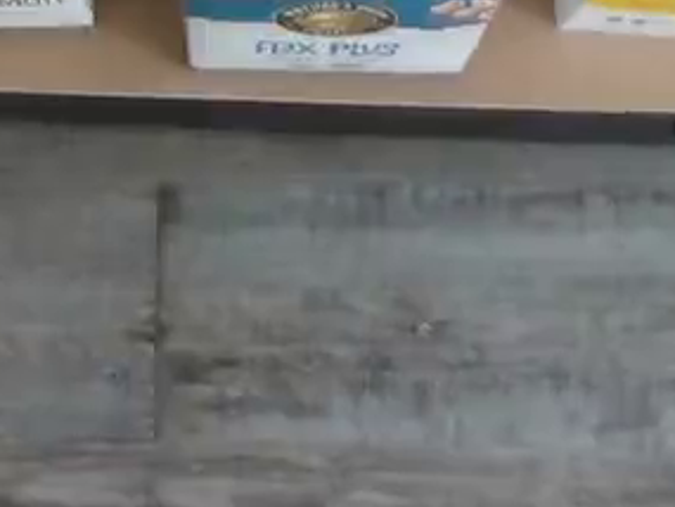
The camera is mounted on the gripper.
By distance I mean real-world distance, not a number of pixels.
* **Euclidean distance the spot at (275, 465) to the spot at (266, 264):** 10.3 centimeters
* **the spot at (275, 465) depth from viewpoint:** 72.1 centimeters
* **the spot at (22, 110) to the spot at (259, 358) straight line:** 17.4 centimeters
* **the spot at (245, 422) camera distance:** 72.3 centimeters
* **the spot at (259, 358) camera depth:** 72.7 centimeters
* **the spot at (590, 98) depth:** 67.8 centimeters
